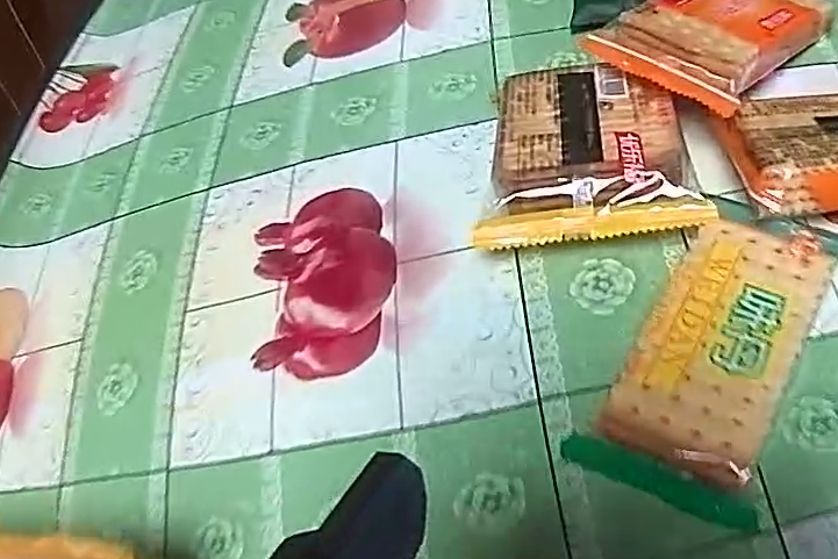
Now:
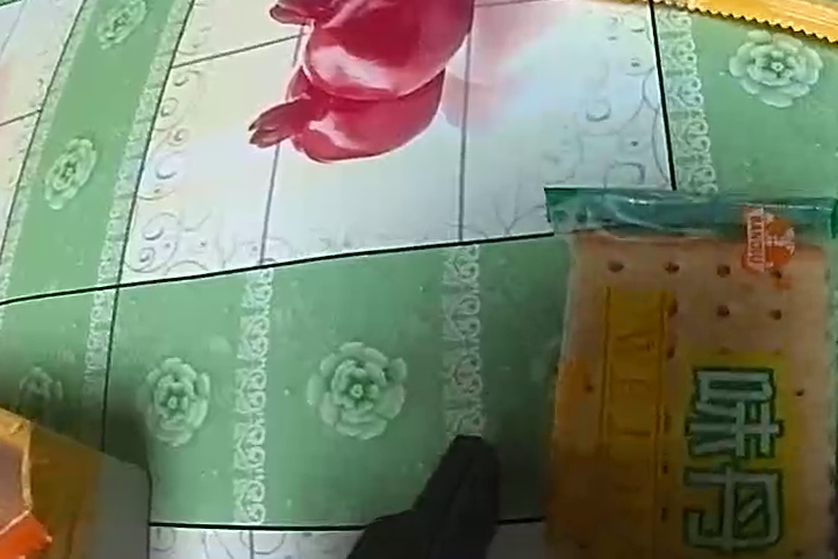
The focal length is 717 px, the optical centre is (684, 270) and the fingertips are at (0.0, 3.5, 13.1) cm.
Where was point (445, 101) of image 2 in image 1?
[383, 334]
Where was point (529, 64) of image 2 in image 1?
[437, 303]
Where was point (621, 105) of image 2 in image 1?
[499, 326]
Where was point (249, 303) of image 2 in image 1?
[265, 478]
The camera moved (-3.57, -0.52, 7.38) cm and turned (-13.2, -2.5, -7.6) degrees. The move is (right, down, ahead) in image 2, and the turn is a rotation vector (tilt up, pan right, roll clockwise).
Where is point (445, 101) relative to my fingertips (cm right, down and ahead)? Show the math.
In image 1: (383, 334)
Lens distortion: too large to triangulate
Depth by eye ≈ 15.7 cm
Right of the camera ≈ -5.6 cm
Down from the camera ≈ -3.9 cm
From the fingertips = (right, down, depth) − fingertips = (-5.6, -3.9, 15.7) − (0.0, 3.5, 13.1) = (-5.6, -7.4, 2.6) cm
Between the fingers? no
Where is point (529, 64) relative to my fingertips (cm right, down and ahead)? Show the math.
In image 1: (437, 303)
Lens distortion: too large to triangulate
Depth by eye ≈ 16.2 cm
Right of the camera ≈ -3.7 cm
Down from the camera ≈ -4.9 cm
From the fingertips = (right, down, depth) − fingertips = (-3.7, -4.9, 16.2) − (0.0, 3.5, 13.1) = (-3.7, -8.4, 3.1) cm
Between the fingers? no
